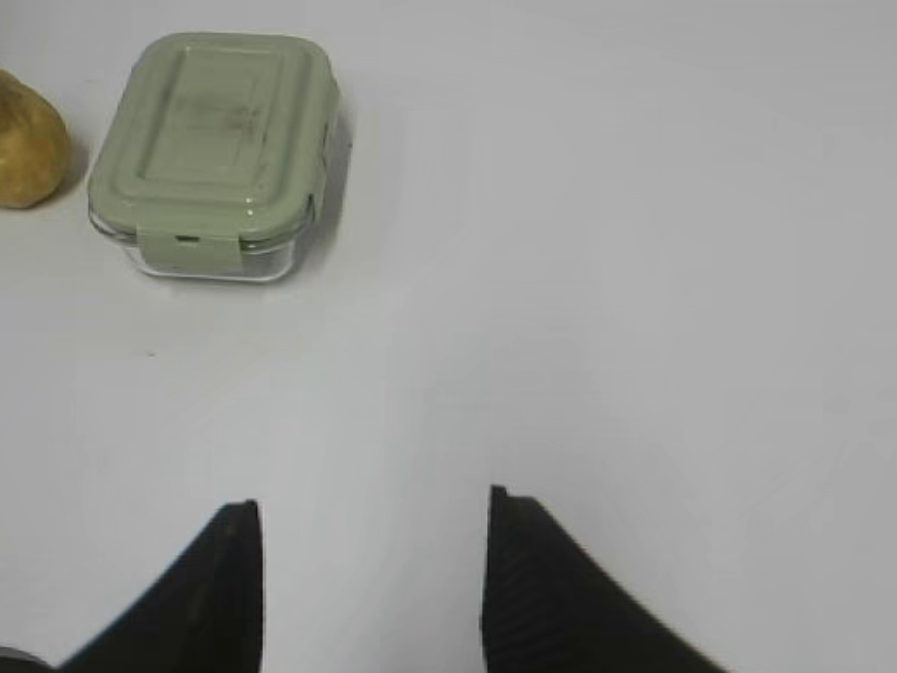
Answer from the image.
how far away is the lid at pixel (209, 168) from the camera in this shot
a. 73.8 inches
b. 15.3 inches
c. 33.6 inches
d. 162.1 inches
b. 15.3 inches

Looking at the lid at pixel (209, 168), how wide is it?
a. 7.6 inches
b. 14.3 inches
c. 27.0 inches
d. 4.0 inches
d. 4.0 inches

